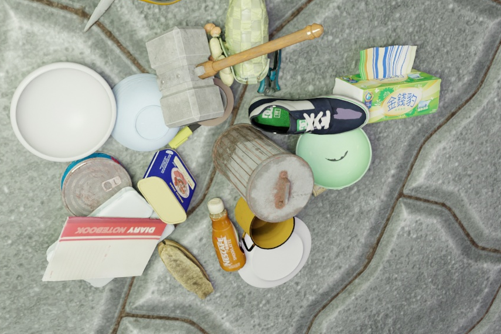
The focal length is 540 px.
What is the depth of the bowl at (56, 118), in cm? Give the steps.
Edge pixels: (9, 112), (116, 112)
Real size ≈ 18.6 cm
Size in the image = 116 - 9 = 107 px
Distance = focal length * real size / size in the image = 540 * 18.6 / 107 = 93.9 cm
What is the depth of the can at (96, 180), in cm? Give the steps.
Edge pixels: (63, 203), (120, 163)
Real size ≈ 13.1 cm
Size in the image = sqrt((120 - 63)^2 + (203 - 163)^2) = 70 px
Distance = focal length * real size / size in the image = 540 * 13.1 / 70 = 101.1 cm
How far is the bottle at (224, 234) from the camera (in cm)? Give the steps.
Edge pixels: (213, 198), (236, 270)
Real size ≈ 16.1 cm
Size in the image = sqrt((236 - 213)^2 + (270 - 198)^2) = 76 px
Distance = focal length * real size / size in the image = 540 * 16.1 / 76 = 114.4 cm
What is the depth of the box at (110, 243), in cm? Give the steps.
Edge pixels: (43, 281), (149, 204)
Real size ≈ 25.4 cm
Size in the image = sqrt((149 - 43)^2 + (281 - 204)^2) = 131 px
Distance = focal length * real size / size in the image = 540 * 25.4 / 131 = 104.7 cm
